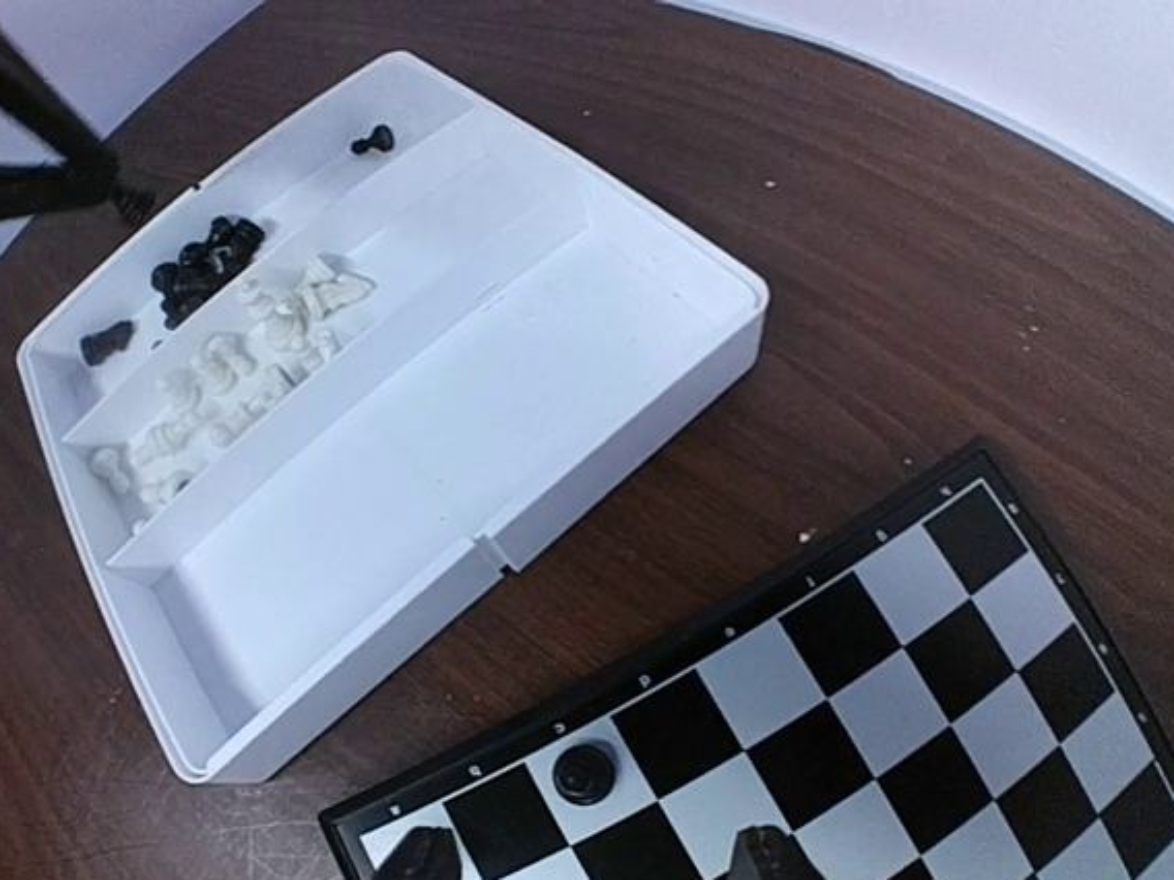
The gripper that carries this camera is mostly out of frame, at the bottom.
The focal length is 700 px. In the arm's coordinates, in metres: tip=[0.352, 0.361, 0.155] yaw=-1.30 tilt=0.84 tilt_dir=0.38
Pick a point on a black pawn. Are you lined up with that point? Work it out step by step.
Black pawn: at (583, 769)
Spot straight below the gripper: (642, 823)
Gap right in the image ≈ -0.017 m
Gap up in the image ≈ 0.017 m
Image right, in the arm's axes = (cos(yaw), sin(yaw)) = (cos(-1.30), sin(-1.30)) = (0.267, -0.964)
Image up, in the arm's axes = (-sin(yaw), cos(yaw)) = (0.964, 0.267)
Move = gap right × image right + gap up × image up = -0.017 × (0.267, -0.964) + 0.017 × (0.964, 0.267) = (0.012, 0.021) m
Goal = tip + move = (0.352, 0.361) + (0.012, 0.021) = (0.364, 0.382) m
Length of the move = √(0.012² + 0.021²) = 0.024 m
Lined up (within 0.02 m)? 0.024 ≥ 0.02, so no
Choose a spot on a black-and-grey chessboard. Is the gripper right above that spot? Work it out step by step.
Black-and-grey chessboard: at (918, 703)
Spot straight below the gripper: (642, 823)
Gap right in the image ≈ 0.093 m
Gap up in the image ≈ 0.031 m
Image right, in the arm's axes = (cos(yaw), sin(yaw)) = (cos(-1.30), sin(-1.30)) = (0.267, -0.964)
Image up, in the arm's axes = (-sin(yaw), cos(yaw)) = (0.964, 0.267)
Move = gap right × image right + gap up × image up = 0.093 × (0.267, -0.964) + 0.031 × (0.964, 0.267) = (0.055, -0.081) m
Goal = tip + move = (0.352, 0.361) + (0.055, -0.081) = (0.407, 0.280) m
Length of the move = √(0.055² + (-0.081)²) = 0.098 m
Lined up (within 0.02 m)? 0.098 ≥ 0.02, so no
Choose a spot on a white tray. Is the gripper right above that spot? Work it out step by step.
White tray: at (546, 325)
Spot straight below the gripper: (642, 823)
Gap right in the image ≈ -0.033 m
Gap up in the image ≈ 0.196 m
Image right, in the arm's axes = (cos(yaw), sin(yaw)) = (cos(-1.30), sin(-1.30)) = (0.267, -0.964)
Image up, in the arm's axes = (-sin(yaw), cos(yaw)) = (0.964, 0.267)
Move = gap right × image right + gap up × image up = -0.033 × (0.267, -0.964) + 0.196 × (0.964, 0.267) = (0.180, 0.084) m
Goal = tip + move = (0.352, 0.361) + (0.180, 0.084) = (0.532, 0.445) m
Length of the move = √(0.180² + 0.084²) = 0.199 m
Lined up (within 0.02 m)? 0.199 ≥ 0.02, so no
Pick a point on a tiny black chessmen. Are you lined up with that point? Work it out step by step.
Tiny black chessmen: at (207, 263)
Spot straight below the gripper: (642, 823)
Gap right in the image ≈ -0.219 m
Gap up in the image ≈ 0.259 m
Image right, in the arm's axes = (cos(yaw), sin(yaw)) = (cos(-1.30), sin(-1.30)) = (0.267, -0.964)
Image up, in the arm's axes = (-sin(yaw), cos(yaw)) = (0.964, 0.267)
Move = gap right × image right + gap up × image up = -0.219 × (0.267, -0.964) + 0.259 × (0.964, 0.267) = (0.191, 0.280) m
Goal = tip + move = (0.352, 0.361) + (0.191, 0.280) = (0.543, 0.641) m
Length of the move = √(0.191² + 0.280²) = 0.339 m
Lined up (within 0.02 m)? 0.339 ≥ 0.02, so no
